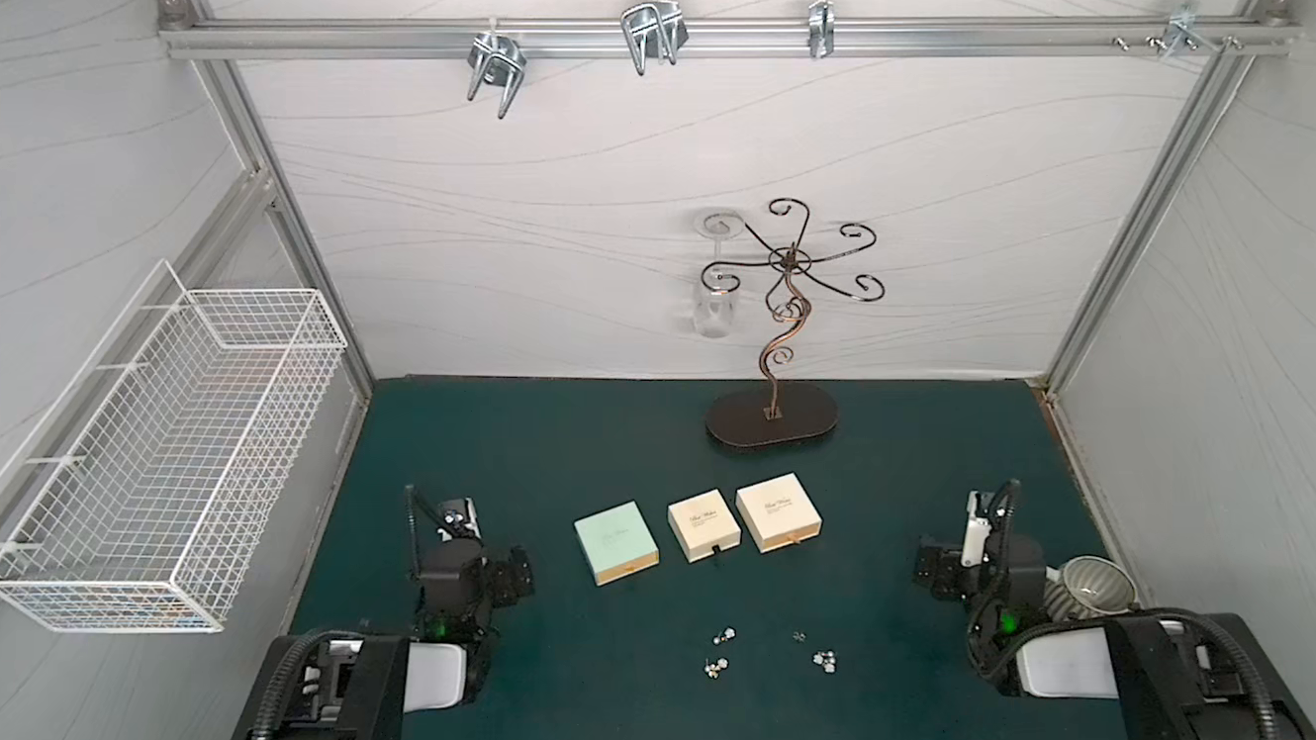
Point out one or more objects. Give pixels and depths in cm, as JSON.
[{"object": "mint green jewelry box", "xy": [616, 542], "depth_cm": 99.8}, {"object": "bronze swirl jewelry stand", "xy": [793, 288], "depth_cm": 98.8}]
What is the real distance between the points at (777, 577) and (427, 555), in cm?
47.7
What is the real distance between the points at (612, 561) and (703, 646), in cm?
16.4
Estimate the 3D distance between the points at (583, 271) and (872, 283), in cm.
45.1
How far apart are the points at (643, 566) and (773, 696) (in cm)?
23.8
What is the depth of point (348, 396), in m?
1.244
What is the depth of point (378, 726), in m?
0.469
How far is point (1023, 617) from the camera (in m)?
0.755
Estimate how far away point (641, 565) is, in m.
0.979
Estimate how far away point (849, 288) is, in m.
0.913
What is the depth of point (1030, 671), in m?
0.690
